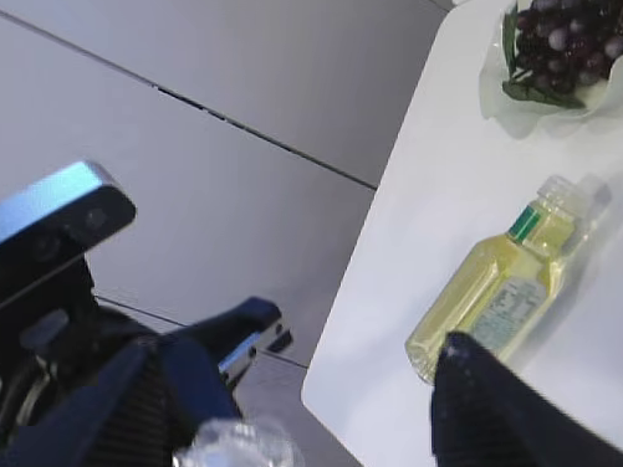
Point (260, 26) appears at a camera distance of 119.0 centimeters.
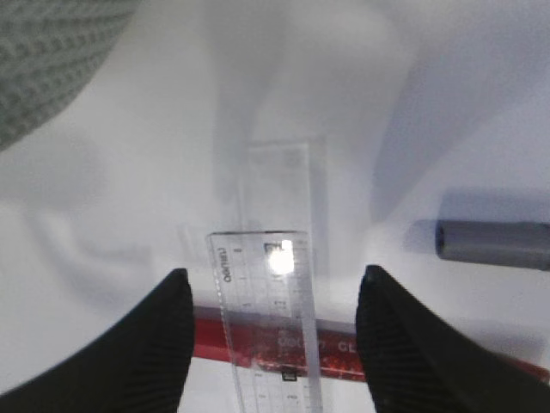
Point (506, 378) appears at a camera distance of 6.7 centimeters.
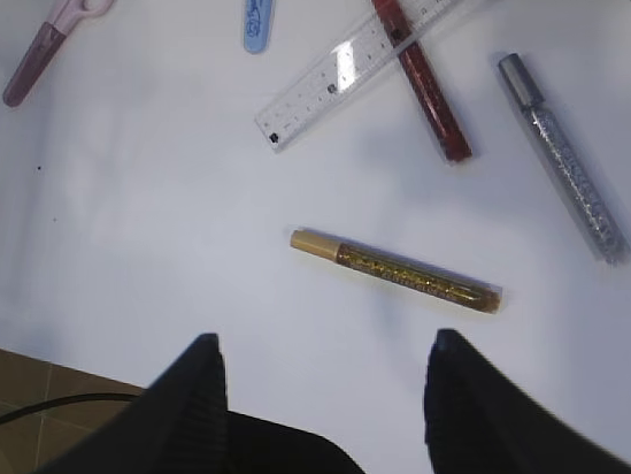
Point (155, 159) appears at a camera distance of 39.8 centimeters.
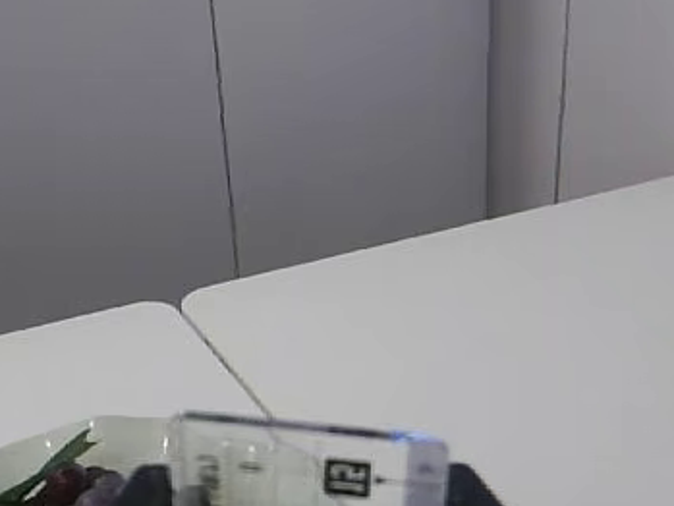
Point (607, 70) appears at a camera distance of 116.3 centimeters.
